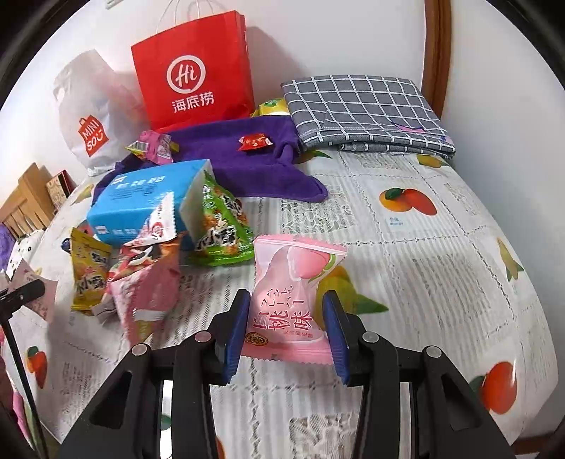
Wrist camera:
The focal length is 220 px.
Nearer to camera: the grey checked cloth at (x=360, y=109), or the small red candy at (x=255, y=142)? The small red candy.
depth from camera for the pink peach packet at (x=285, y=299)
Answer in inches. About 4.2 in.
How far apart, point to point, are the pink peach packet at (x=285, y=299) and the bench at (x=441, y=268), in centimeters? About 16.6 cm.
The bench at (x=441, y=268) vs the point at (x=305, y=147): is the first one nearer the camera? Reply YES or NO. YES.
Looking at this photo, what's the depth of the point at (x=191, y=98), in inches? About 13.4 in.
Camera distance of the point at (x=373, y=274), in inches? About 7.0 in.
